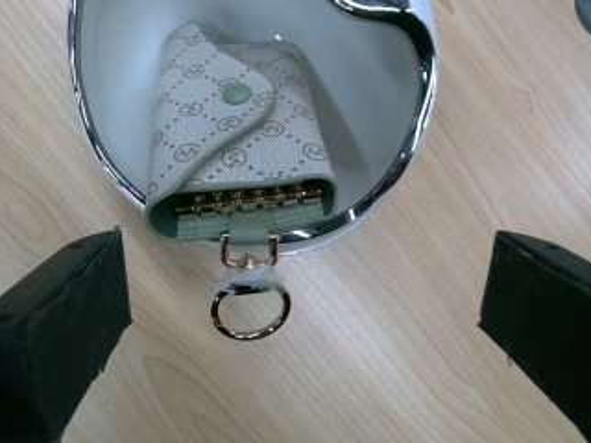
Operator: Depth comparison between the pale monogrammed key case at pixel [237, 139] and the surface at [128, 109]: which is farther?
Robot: The surface at [128, 109].
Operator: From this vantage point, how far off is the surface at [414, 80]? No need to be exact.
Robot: 14 cm.
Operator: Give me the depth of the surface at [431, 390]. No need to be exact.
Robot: 24 cm.
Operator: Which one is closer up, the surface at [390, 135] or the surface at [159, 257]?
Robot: The surface at [390, 135].
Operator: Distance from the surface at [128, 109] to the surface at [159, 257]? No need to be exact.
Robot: 8 cm.
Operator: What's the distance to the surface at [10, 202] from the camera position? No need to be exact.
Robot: 19 cm.
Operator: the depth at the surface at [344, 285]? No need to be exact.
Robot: 23 cm.
